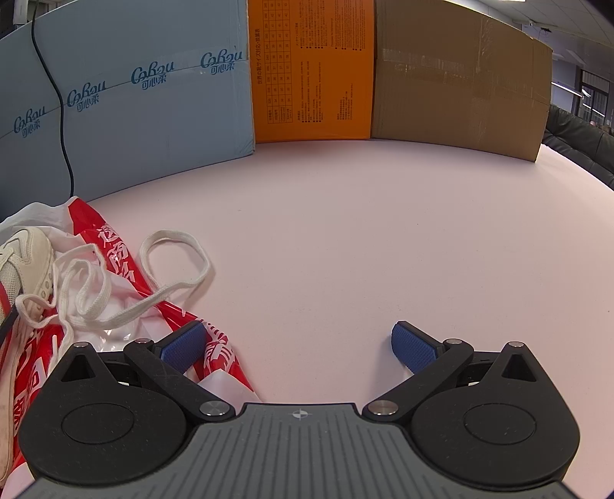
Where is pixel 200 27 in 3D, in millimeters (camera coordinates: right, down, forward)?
(-110, -261, 235)

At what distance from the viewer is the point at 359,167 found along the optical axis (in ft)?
0.90

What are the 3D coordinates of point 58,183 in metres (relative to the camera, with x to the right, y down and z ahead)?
(-0.294, -0.090, 0.254)

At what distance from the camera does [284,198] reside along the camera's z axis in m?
0.23

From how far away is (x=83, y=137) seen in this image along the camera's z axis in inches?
9.57

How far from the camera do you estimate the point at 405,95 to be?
1.271 ft

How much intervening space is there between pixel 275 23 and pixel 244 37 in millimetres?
83

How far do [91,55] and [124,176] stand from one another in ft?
0.53

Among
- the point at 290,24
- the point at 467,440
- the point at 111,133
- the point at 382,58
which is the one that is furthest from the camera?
the point at 382,58

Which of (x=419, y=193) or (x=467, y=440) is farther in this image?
(x=419, y=193)

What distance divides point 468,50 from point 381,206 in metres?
0.40

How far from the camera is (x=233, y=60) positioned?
0.28 metres

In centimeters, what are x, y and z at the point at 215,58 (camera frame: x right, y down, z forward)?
(-9.5, -23.2, 26.8)

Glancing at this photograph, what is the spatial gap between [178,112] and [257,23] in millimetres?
174

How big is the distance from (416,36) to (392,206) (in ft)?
1.13

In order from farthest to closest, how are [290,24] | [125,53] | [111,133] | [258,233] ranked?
[290,24] > [111,133] > [125,53] > [258,233]

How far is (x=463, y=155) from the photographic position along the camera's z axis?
336 mm

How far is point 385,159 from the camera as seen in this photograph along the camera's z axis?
0.962ft

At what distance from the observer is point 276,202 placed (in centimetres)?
22.0

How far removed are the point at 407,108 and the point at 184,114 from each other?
341mm

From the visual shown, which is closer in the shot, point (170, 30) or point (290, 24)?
point (170, 30)

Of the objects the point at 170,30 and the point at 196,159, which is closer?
the point at 170,30

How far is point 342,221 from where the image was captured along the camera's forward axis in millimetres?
197
